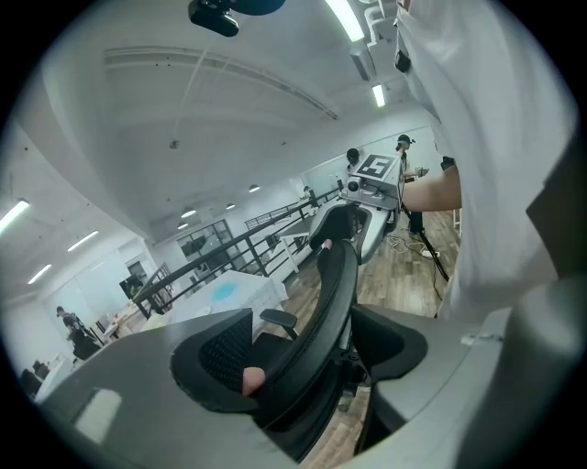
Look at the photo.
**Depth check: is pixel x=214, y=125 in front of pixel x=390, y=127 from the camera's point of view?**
Yes

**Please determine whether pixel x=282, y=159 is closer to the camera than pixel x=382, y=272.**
No

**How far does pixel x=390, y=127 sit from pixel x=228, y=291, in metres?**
5.42

